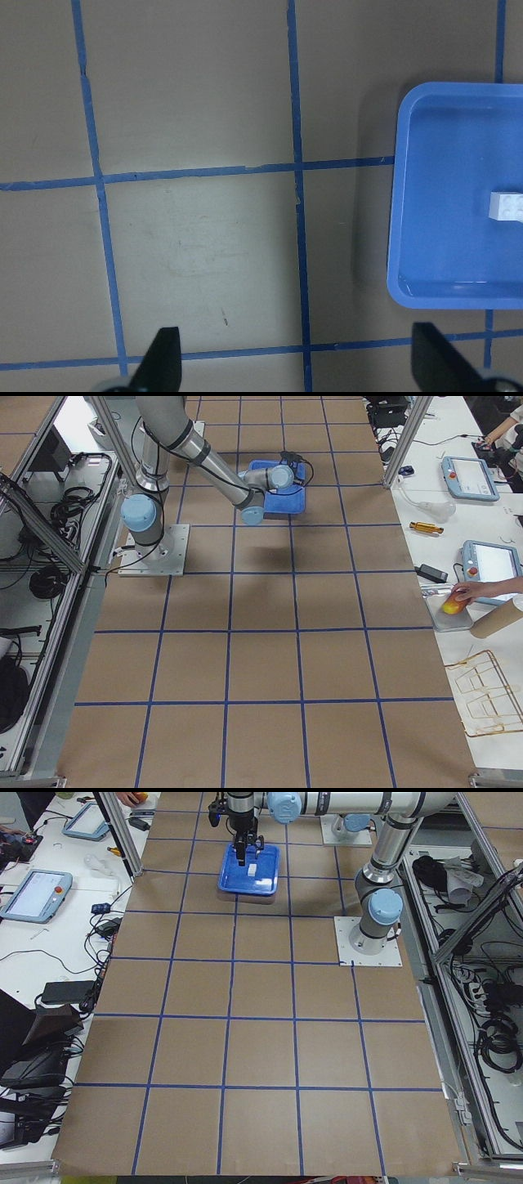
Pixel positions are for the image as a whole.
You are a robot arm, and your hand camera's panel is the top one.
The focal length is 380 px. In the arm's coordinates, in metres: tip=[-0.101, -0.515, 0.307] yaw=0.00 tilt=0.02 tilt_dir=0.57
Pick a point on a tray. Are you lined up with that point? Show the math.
Tray: pixel (441, 205)
Where the gripper would land: (272, 218)
Error right in the picture ≈ 0.209 m
Error up in the picture ≈ 0.010 m
Picture right, in the arm's axes = (cos(yaw), sin(yaw)) = (cos(0.00), sin(0.00)) = (1.000, 0.000)
Picture up, in the arm's axes = (-sin(yaw), cos(yaw)) = (0.000, 1.000)
Move = error right · picture right + error up · picture up = 0.209 · (1.000, 0.000) + 0.010 · (0.000, 1.000) = (0.209, 0.010) m
New position = tip + move = (-0.101, -0.515) + (0.209, 0.010) = (0.108, -0.505) m
Length of the move = √(0.209² + 0.010²) = 0.209 m
Lined up (within 0.02 m)? 0.209 ≥ 0.02, so no
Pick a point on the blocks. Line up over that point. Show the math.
Blocks: pixel (506, 207)
Where the gripper would land: (272, 218)
Error right in the picture ≈ 0.283 m
Error up in the picture ≈ 0.008 m
Picture right, in the arm's axes = (cos(yaw), sin(yaw)) = (cos(0.00), sin(0.00)) = (1.000, 0.000)
Picture up, in the arm's axes = (-sin(yaw), cos(yaw)) = (0.000, 1.000)
Move = error right · picture right + error up · picture up = 0.283 · (1.000, 0.000) + 0.008 · (0.000, 1.000) = (0.283, 0.008) m
New position = tip + move = (-0.101, -0.515) + (0.283, 0.008) = (0.182, -0.507) m
Length of the move = √(0.283² + 0.008²) = 0.283 m
Lined up before moving (within 0.02 m)? 0.283 ≥ 0.02, so no
